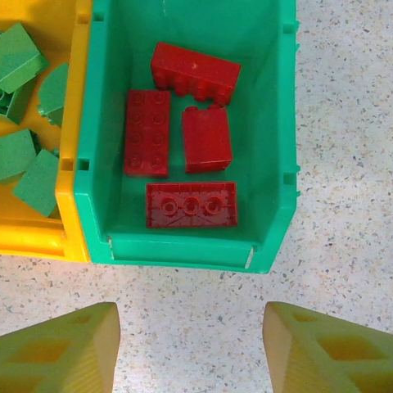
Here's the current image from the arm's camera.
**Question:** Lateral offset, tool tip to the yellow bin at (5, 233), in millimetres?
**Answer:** Looks like 119 millimetres left.

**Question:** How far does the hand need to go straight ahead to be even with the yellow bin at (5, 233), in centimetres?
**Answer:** That'd be 10.6 centimetres.

